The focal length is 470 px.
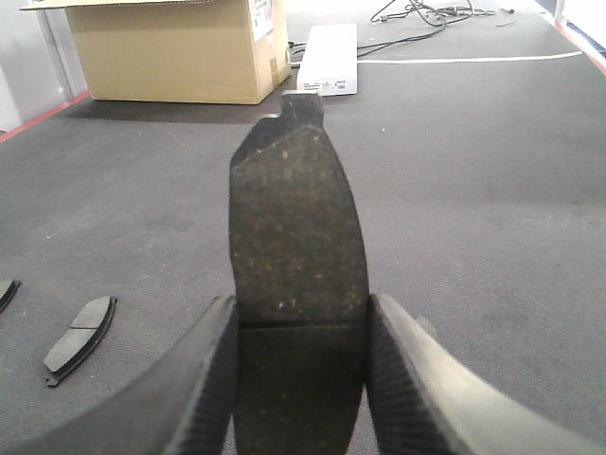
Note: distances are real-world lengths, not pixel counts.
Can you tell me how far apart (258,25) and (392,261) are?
69.5cm

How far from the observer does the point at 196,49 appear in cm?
104.4

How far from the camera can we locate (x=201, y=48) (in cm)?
104.0

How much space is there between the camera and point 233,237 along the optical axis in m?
0.13

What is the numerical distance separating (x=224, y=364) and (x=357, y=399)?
0.151ft

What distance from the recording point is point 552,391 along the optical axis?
1.282 ft

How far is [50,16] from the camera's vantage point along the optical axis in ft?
3.96

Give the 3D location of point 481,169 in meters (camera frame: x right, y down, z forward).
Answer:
(0.278, -0.067, 0.728)

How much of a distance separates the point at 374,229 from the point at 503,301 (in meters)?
0.18

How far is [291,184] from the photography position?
12.6cm

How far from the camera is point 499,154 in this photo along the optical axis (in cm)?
76.7

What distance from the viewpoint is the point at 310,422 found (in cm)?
13.3

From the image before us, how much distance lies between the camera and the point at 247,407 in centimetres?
13.1

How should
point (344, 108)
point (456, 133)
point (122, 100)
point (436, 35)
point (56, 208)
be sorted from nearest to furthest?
point (56, 208)
point (456, 133)
point (344, 108)
point (122, 100)
point (436, 35)

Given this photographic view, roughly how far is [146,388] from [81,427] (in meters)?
0.01

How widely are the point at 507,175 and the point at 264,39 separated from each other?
0.64 m

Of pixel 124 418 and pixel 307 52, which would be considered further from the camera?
pixel 307 52

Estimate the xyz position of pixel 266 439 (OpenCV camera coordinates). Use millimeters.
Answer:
(-10, 64, 133)

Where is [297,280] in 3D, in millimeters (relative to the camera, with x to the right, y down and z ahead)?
(-1, 18, 127)

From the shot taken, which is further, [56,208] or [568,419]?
[56,208]

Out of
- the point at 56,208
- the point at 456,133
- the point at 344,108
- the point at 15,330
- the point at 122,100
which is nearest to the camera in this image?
the point at 15,330

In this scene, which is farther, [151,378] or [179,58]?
[179,58]

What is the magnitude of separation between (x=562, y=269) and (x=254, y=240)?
1.619ft
